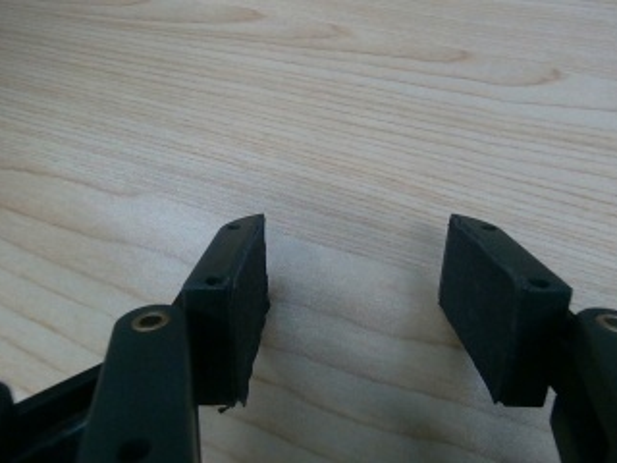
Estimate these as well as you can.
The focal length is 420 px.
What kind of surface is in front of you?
It's a light surface with a wood-grain pattern.
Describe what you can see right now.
I see my two black gripper fingers, spread apart, one on each side of the view. Beyond them is a pale surface with wood grain, and nothing is resting on it or held between the fingers.
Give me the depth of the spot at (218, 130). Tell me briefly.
About 14.0 cm from the camera.
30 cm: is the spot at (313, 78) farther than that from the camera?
no
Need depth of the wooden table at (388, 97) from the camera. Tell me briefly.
14.6 cm or so.
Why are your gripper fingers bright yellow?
They aren't yellow; they're black.
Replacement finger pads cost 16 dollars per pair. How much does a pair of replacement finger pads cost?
A pair of replacement finger pads costs 16 dollars.
